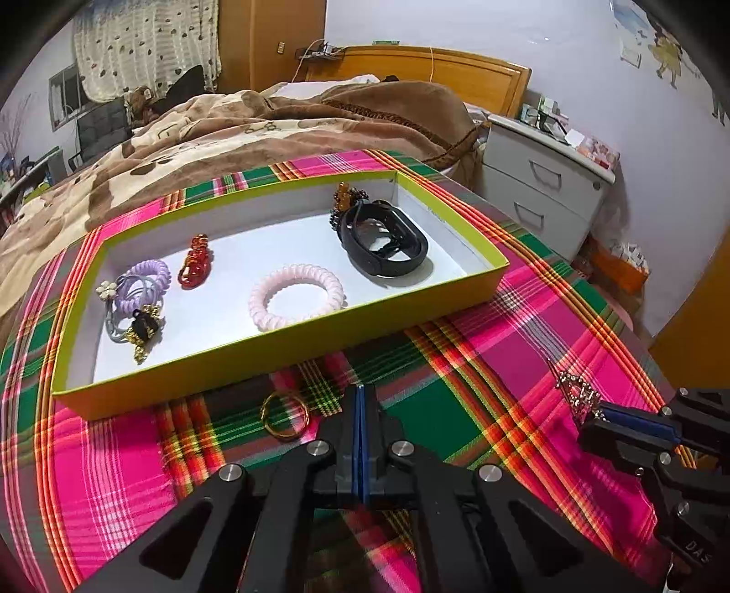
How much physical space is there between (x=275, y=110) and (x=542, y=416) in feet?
3.870

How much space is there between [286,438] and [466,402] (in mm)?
89

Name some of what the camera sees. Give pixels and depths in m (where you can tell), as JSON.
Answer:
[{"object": "gold ring", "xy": [283, 415]}, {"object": "beaded silver-pink hairpin", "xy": [575, 387], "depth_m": 0.100}, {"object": "black band", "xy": [387, 247]}, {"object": "red clip", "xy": [196, 264], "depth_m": 0.168}, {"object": "pink spiral hair tie", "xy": [296, 296]}, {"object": "brown blanket", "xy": [273, 131], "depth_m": 0.653}]

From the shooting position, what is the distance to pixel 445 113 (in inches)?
24.41

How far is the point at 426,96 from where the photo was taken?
62.2cm

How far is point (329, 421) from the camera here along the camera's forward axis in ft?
0.314

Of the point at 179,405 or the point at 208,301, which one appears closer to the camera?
the point at 179,405

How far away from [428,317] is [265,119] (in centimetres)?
105.9

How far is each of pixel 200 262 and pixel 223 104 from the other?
3.896ft

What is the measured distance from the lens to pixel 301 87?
113.9 cm

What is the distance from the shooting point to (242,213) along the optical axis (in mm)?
207

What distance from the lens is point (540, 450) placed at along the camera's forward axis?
0.113 metres

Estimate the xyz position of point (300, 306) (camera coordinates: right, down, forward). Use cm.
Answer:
(-3.6, -0.7, 16.2)

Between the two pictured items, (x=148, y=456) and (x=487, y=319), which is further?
(x=487, y=319)

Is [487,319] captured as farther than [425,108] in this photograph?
No

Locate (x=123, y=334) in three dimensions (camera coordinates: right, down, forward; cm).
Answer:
(-15.5, 1.0, 13.3)

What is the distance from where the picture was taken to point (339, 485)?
0.067 meters

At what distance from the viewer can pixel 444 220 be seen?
204mm
